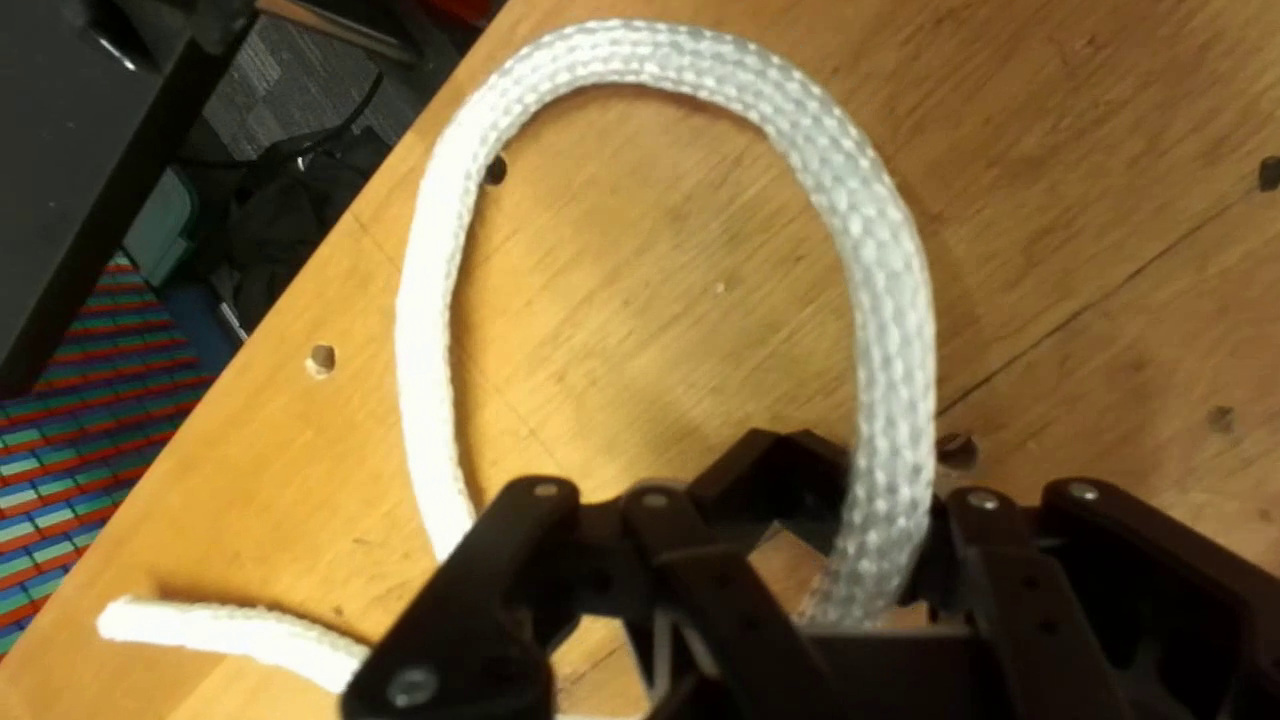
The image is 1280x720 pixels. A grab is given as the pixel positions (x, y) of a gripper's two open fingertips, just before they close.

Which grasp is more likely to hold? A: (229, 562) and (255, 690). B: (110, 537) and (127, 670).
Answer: A

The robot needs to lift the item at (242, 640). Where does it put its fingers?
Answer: [[218, 574], [230, 674]]

